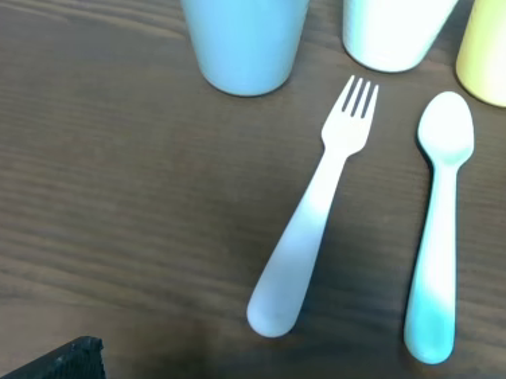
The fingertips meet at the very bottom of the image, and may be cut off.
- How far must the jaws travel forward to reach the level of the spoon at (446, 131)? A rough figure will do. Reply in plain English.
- The along-axis distance from the fingertips to the spoon at (446, 131) works out to 18 centimetres.
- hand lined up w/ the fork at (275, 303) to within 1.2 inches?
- No
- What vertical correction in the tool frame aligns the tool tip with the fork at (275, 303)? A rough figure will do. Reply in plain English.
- The gripper's vertical error to the fork at (275, 303), expressed in its own frame, is 5 centimetres down.
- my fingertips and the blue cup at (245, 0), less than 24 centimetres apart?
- Yes
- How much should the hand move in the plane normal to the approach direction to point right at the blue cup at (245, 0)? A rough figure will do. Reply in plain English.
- The sideways and vertical offset from the gripper's axis to the blue cup at (245, 0) is 3 centimetres to the left and 7 centimetres up.
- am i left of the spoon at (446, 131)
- Yes
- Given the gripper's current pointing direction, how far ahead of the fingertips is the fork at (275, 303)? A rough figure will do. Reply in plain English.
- For the fingertips to be even with the fork at (275, 303), the arm must advance 8 centimetres.
